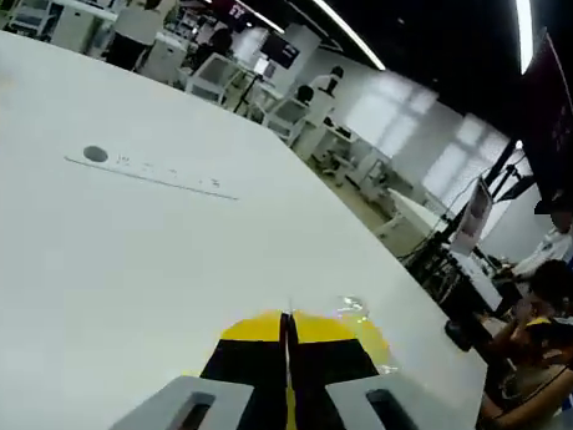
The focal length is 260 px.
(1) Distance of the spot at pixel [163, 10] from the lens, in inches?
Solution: 61.7
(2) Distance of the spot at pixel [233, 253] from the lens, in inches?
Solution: 13.0
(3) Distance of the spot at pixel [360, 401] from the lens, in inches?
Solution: 1.9
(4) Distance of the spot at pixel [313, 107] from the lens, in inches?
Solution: 125.6
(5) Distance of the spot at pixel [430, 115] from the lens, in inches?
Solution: 162.5
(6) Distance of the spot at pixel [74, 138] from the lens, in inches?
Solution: 11.0
